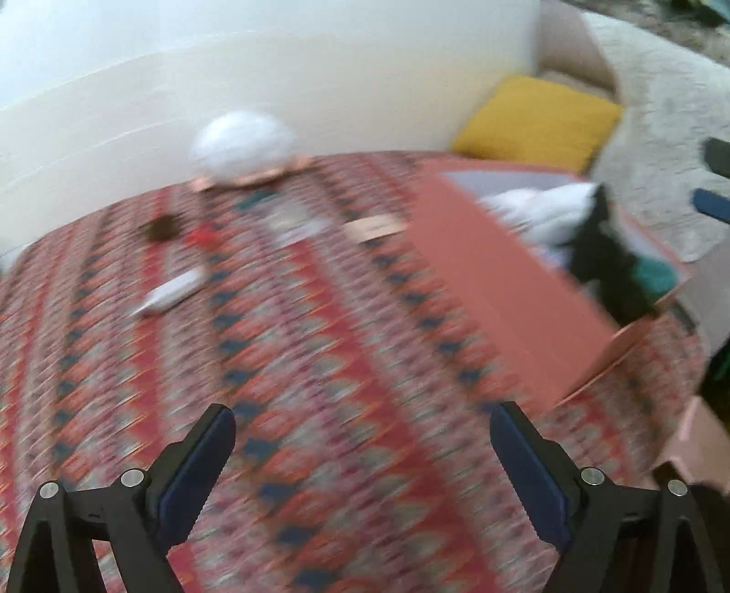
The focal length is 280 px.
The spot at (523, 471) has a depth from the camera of sixty-three millimetres.
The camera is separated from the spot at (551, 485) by forty-nine millimetres.
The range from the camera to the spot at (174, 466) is fifty-five millimetres.
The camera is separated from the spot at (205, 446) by sixty-nine millimetres.
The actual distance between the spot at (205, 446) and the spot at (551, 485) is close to ninety-nine millimetres.
